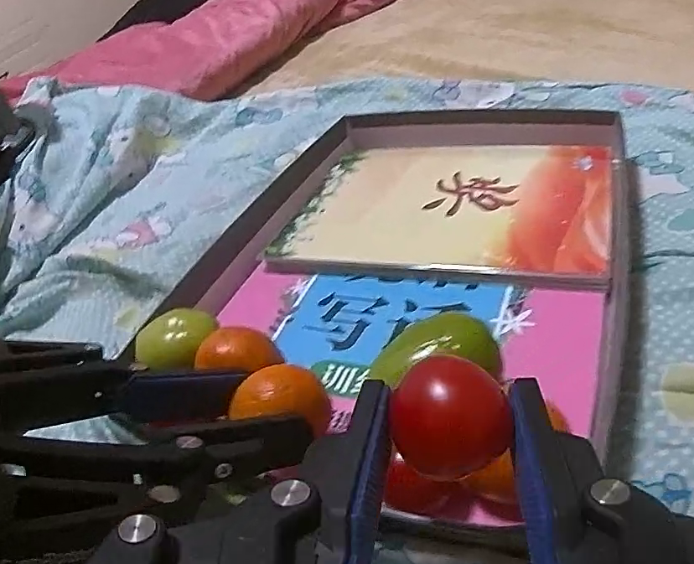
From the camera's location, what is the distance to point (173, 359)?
233 mm

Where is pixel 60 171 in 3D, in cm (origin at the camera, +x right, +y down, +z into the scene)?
(-29.7, -10.6, 45.9)

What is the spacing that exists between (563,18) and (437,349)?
71.0 cm

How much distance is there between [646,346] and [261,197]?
0.252 meters

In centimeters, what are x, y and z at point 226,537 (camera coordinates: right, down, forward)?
(-2.0, 3.9, 7.2)

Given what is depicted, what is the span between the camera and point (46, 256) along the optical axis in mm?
413

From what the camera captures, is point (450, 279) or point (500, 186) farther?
point (500, 186)

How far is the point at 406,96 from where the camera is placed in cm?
47.5

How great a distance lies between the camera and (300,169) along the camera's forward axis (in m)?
0.372

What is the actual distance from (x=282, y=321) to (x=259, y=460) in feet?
0.441

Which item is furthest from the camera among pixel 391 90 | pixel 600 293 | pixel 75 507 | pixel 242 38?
pixel 242 38

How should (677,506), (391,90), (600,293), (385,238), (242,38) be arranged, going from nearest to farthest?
1. (677,506)
2. (600,293)
3. (385,238)
4. (391,90)
5. (242,38)

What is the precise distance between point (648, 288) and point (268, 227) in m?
0.237

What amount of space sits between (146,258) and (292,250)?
11.1 centimetres

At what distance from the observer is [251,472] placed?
14.8 centimetres

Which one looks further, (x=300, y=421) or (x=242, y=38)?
(x=242, y=38)

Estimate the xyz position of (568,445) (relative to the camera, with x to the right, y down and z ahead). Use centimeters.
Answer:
(4.1, 3.2, 8.8)

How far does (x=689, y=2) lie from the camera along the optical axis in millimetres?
637

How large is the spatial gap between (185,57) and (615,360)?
650mm

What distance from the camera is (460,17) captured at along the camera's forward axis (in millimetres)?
768

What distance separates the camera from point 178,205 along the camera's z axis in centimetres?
41.1

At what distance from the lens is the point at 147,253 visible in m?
0.346

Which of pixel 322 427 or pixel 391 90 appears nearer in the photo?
pixel 322 427
